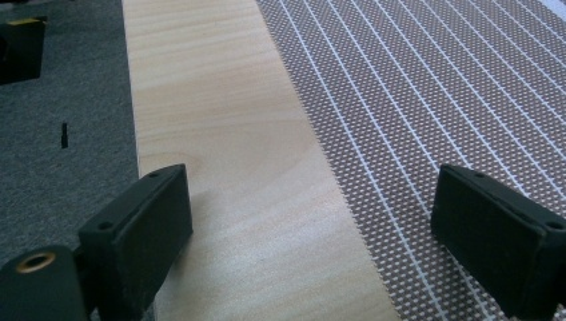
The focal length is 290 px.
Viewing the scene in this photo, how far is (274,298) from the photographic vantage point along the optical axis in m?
0.09

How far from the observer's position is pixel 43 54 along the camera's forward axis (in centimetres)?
105.5

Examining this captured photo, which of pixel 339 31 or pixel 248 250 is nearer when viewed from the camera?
pixel 248 250

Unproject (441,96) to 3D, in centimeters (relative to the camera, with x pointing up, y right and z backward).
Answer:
(2.8, 7.0, -12.8)

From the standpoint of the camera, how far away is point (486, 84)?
13.1cm

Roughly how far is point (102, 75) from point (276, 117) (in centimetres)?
112.5

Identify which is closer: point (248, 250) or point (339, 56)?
point (248, 250)

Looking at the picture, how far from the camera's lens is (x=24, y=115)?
36.49 inches

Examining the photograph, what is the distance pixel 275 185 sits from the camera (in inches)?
4.22

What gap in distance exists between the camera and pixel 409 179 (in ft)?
0.35

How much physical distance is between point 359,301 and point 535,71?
0.14 metres

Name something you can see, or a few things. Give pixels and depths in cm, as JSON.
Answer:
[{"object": "woven striped placemat", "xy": [427, 100], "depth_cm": 12.6}]

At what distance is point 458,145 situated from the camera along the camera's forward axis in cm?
11.6

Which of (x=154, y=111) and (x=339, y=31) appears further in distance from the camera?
(x=339, y=31)

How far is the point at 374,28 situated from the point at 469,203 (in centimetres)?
11.0

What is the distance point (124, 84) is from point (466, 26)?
106.9cm

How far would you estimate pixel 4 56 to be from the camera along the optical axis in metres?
1.03

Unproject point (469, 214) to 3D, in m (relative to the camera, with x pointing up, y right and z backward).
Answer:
(-0.014, 0.048, -0.074)
